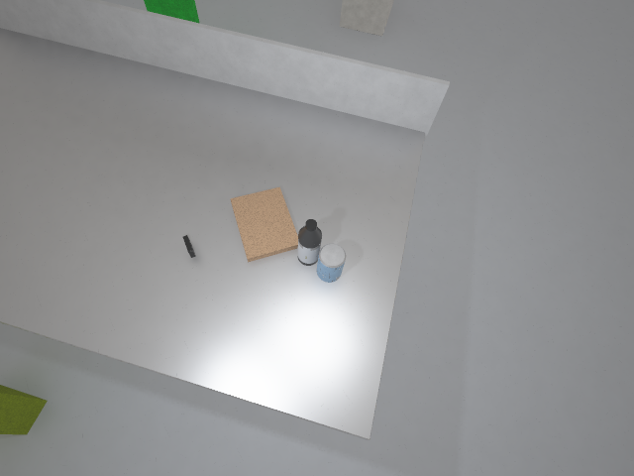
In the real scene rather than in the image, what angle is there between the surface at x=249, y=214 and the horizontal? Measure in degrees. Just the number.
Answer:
0
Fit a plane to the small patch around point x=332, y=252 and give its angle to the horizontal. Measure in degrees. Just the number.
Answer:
0
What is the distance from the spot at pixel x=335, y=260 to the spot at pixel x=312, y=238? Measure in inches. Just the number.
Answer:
3.4
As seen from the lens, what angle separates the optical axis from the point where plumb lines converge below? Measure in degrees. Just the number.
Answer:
29
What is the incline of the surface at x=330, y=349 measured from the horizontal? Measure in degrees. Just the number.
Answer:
0
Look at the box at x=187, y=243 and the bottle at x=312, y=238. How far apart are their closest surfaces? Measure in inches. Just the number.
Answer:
11.8
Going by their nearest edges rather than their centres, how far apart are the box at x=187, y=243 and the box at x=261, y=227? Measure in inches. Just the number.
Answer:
5.5
